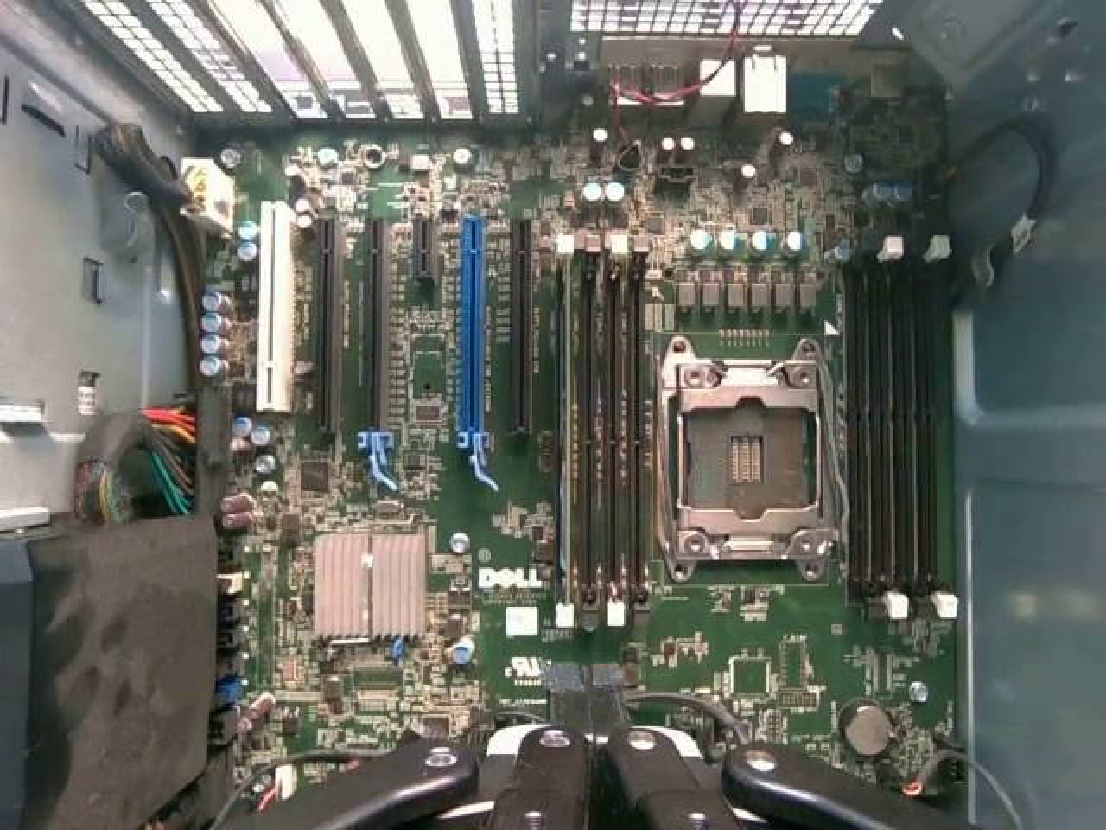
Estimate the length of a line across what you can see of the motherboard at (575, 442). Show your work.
Real size ≈ 30.6 cm
Edges: (234, 451), (949, 434)
Size in pixels = √((949 - 234)² + (451 - 434)²) = 715 px
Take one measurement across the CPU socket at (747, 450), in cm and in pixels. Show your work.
Real size ≈ 8.5 cm
Edges: (747, 360), (747, 561)
Size in pixels = 561 - 360 = 201 px
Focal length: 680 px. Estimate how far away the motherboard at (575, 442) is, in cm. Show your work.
Depth = focal length · real size / size in pixels = 680 · 30.6 / 715 = 29.1 cm
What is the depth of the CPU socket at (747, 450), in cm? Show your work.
Depth = focal length · real size / size in pixels = 680 · 8.5 / 201 = 28.8 cm
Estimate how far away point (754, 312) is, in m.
0.29
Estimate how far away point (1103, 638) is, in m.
0.22
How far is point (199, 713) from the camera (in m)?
0.25
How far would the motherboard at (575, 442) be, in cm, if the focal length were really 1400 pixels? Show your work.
Depth = focal length · real size / size in pixels = 1400 · 30.6 / 715 = 59.9 cm
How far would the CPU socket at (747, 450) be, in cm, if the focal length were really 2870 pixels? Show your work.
Depth = focal length · real size / size in pixels = 2870 · 8.5 / 201 = 121.4 cm
